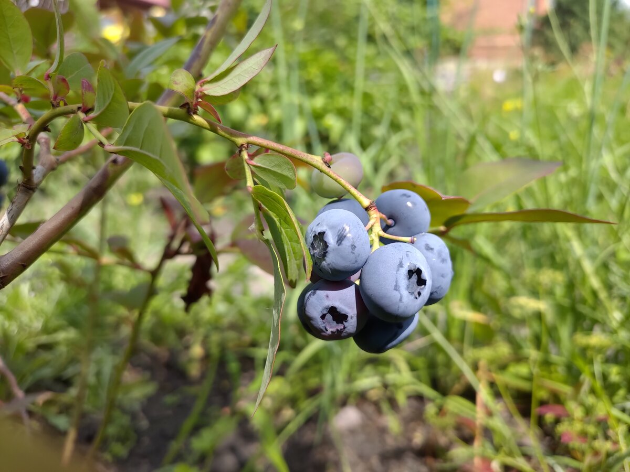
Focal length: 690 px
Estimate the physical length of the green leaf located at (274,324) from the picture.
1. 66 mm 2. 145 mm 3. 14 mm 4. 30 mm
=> 4. 30 mm
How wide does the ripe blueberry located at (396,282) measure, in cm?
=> 1.6 cm
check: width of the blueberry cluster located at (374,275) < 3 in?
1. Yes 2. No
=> 1. Yes
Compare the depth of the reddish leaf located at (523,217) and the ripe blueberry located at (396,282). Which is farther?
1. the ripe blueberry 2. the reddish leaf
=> 2. the reddish leaf
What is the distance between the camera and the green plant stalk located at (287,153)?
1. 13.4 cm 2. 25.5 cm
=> 1. 13.4 cm
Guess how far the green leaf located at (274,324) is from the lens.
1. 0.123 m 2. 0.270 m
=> 1. 0.123 m
